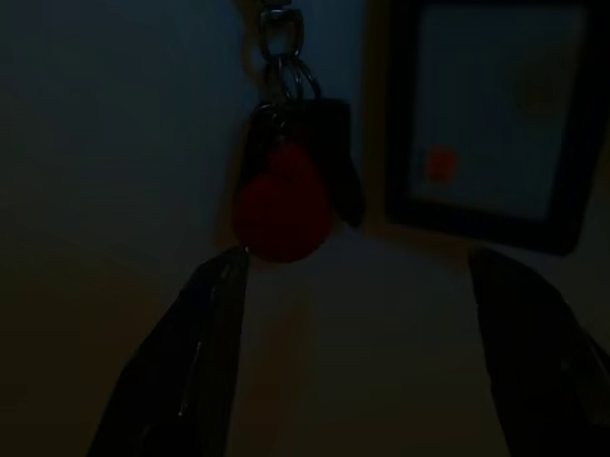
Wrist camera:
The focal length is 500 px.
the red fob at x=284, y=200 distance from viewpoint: 153 mm.
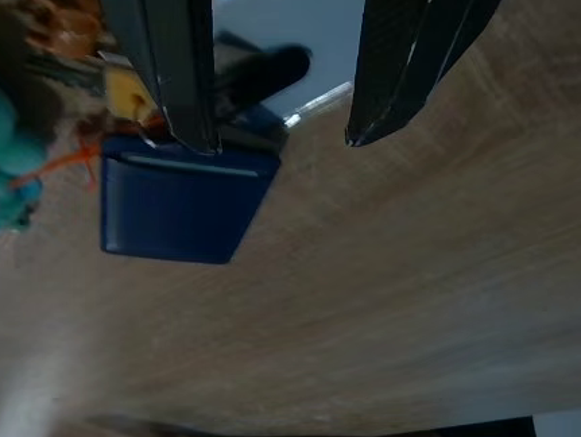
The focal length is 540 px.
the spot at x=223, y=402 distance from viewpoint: 513 mm.
